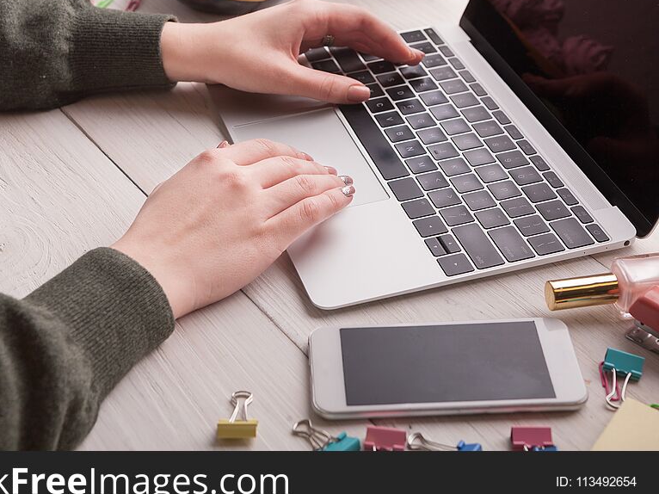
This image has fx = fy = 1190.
Find the distance between the knit sweater cuff near column 107, row 311 and the camera. (in centimeters) No need to be exact.
64 cm

For my depth test, please say which of the gold bottle cap near column 582, row 292 and the keyboard key near column 374, row 141 is the farther object.
the keyboard key

Work out how far the blue binder clip near column 325, row 438 is from the laptop keyboard near column 458, row 160. (in centimeters) No need to be exact.
23 cm

